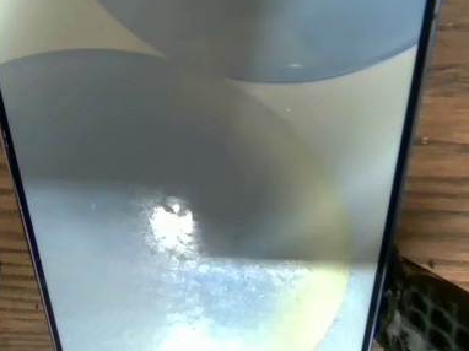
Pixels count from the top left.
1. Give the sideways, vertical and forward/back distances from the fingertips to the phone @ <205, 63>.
Estimate: 0.004 meters to the right, 0.052 meters up and 0.002 meters back.
